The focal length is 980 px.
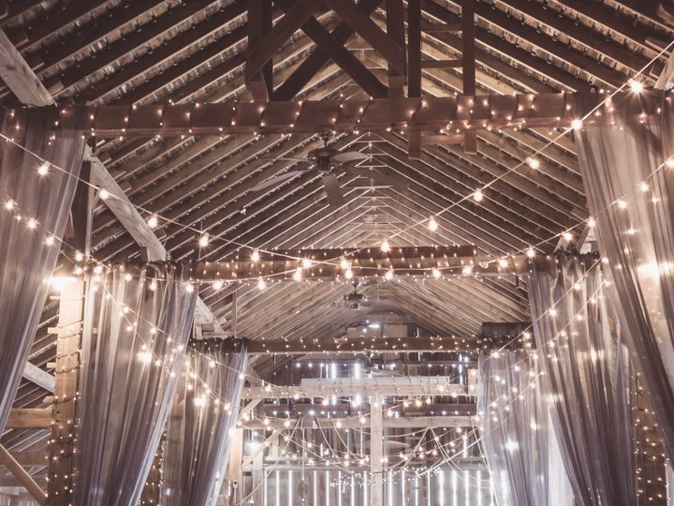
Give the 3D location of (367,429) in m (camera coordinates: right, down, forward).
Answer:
(0.58, 3.39, 18.74)

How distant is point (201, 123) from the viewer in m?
5.45

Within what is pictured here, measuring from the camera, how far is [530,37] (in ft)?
25.2

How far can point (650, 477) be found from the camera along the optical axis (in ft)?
22.4

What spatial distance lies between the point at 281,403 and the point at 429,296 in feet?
12.4

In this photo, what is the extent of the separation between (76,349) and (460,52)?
4.12 meters

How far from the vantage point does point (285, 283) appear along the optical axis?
14.7 metres

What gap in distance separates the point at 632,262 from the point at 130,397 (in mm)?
3541

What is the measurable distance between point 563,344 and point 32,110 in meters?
3.80

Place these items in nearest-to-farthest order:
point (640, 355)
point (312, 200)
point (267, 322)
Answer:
1. point (640, 355)
2. point (312, 200)
3. point (267, 322)

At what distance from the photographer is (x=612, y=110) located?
5.15m

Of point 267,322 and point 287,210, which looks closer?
point 287,210

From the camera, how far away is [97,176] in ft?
28.1

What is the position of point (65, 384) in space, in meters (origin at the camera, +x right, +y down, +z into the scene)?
(-1.89, 0.92, 6.83)

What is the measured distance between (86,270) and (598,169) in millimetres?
3796

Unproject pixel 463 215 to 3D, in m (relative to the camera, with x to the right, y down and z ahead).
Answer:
(1.53, -0.46, 11.86)

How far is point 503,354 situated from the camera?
9.16m

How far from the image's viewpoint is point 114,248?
10.4 metres

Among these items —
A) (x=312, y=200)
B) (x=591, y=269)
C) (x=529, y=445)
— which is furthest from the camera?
(x=312, y=200)

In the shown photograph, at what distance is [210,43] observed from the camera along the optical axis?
817 cm

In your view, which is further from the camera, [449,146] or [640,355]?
[449,146]

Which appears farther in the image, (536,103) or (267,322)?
(267,322)

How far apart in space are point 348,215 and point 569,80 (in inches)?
214
